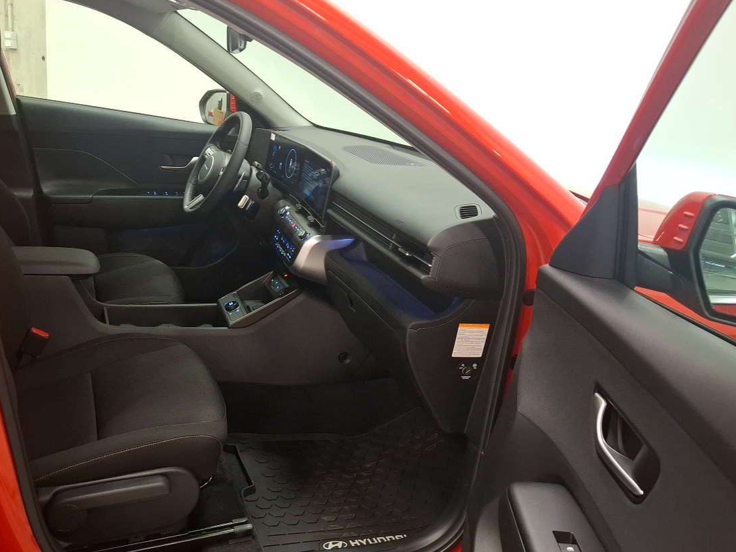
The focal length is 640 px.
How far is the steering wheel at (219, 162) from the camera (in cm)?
206.0
